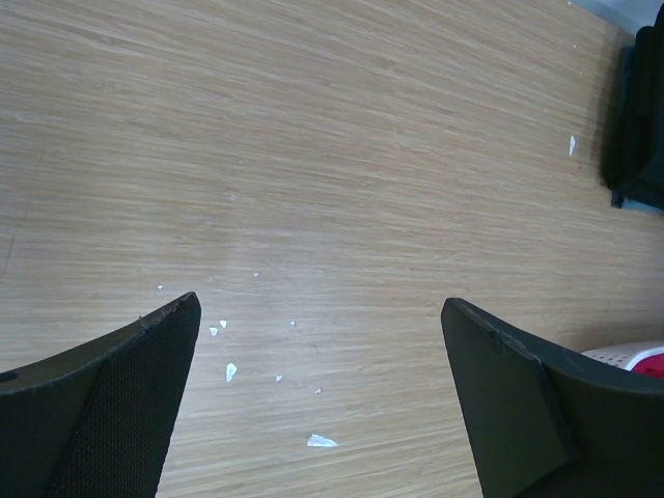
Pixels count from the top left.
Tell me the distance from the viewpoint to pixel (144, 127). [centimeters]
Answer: 32.2 cm
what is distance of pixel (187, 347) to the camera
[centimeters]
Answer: 13.4 cm
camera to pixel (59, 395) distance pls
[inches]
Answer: 2.7 in
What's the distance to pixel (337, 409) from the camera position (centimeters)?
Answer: 41.7 cm
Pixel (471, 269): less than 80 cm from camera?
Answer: yes
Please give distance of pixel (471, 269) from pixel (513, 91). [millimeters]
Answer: 229 mm
